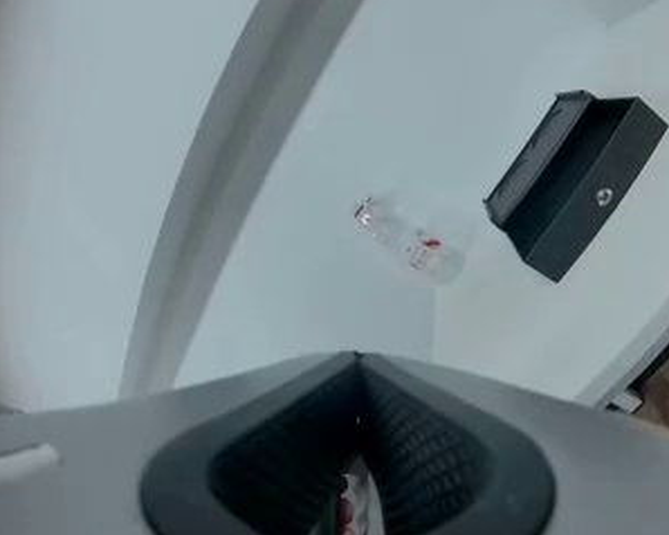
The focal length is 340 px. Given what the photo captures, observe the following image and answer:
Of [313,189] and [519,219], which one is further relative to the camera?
[313,189]

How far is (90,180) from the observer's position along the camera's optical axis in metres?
0.898

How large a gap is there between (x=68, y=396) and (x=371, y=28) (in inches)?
80.40

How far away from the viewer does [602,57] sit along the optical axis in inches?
19.54

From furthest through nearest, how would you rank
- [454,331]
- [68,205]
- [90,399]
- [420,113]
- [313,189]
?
[90,399]
[68,205]
[313,189]
[420,113]
[454,331]

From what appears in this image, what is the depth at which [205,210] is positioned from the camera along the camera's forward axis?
3.216ft

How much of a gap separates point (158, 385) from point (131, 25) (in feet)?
4.455

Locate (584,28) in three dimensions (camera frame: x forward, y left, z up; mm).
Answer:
(520, -566, 512)

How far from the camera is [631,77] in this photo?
368 millimetres

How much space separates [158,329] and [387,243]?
3.127 ft

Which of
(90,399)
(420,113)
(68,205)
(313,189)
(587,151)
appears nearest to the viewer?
(587,151)

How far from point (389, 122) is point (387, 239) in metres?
0.280

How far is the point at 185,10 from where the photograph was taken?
621 mm

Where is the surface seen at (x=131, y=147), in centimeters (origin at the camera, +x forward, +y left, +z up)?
(80.3, 55.2, 29.9)

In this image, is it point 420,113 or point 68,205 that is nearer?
point 420,113

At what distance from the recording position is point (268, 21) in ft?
2.122

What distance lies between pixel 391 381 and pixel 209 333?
1184mm

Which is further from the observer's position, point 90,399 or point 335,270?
point 90,399

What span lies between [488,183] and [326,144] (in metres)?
0.407

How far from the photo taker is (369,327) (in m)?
0.974

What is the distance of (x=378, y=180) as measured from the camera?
802 millimetres

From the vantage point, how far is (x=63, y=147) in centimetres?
89.7

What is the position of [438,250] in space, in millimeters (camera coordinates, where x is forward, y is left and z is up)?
(773, -243, 35)
